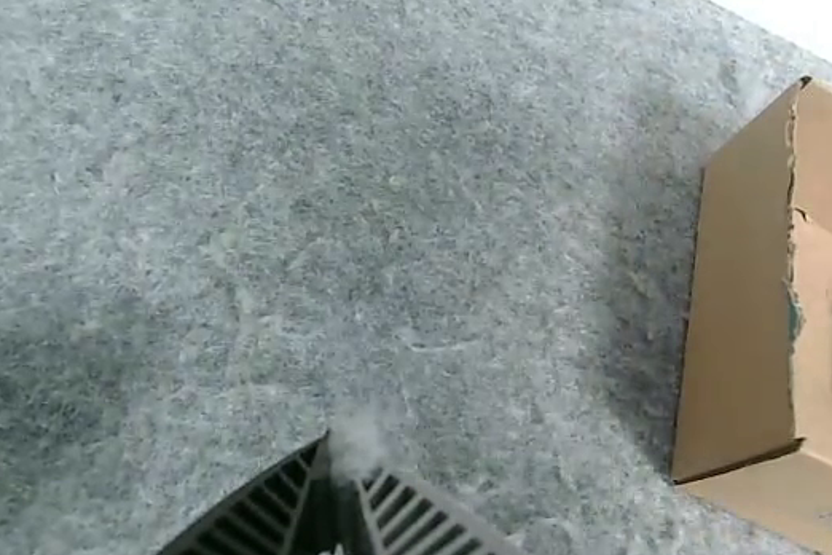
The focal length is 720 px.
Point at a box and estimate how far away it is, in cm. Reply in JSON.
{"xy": [737, 335], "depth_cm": 23.3}
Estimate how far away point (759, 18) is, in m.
0.368
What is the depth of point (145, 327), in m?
0.199
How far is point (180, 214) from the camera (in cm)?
21.7
